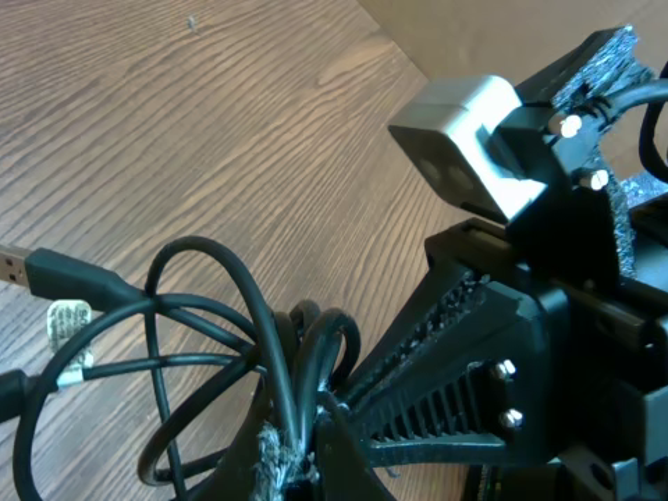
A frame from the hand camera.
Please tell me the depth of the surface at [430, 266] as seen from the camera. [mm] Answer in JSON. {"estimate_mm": 190}
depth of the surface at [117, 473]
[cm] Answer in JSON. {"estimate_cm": 26.0}
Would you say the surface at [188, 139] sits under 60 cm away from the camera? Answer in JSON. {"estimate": true}
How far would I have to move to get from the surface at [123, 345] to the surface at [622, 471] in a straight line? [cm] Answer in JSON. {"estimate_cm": 27.3}
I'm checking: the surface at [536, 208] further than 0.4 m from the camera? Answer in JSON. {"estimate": false}
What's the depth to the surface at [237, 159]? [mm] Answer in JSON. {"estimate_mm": 425}
